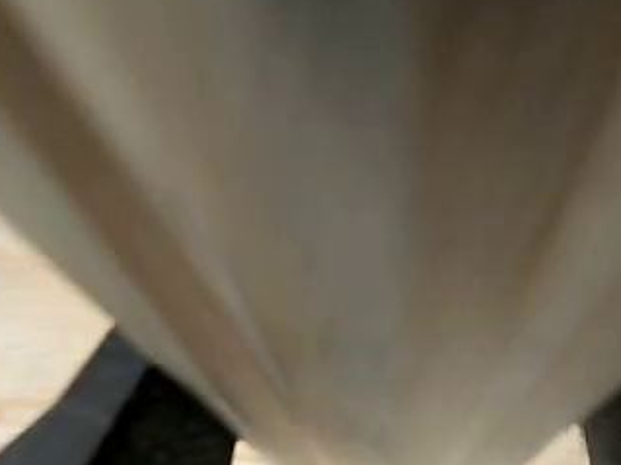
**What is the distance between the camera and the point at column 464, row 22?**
3.5 cm.

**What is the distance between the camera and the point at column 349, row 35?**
3.6 cm.

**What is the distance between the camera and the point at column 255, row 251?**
5.1 cm.

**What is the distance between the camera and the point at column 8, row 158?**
4.5 cm.

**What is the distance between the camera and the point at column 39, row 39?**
4.1 cm.

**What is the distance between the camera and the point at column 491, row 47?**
3.5 cm.

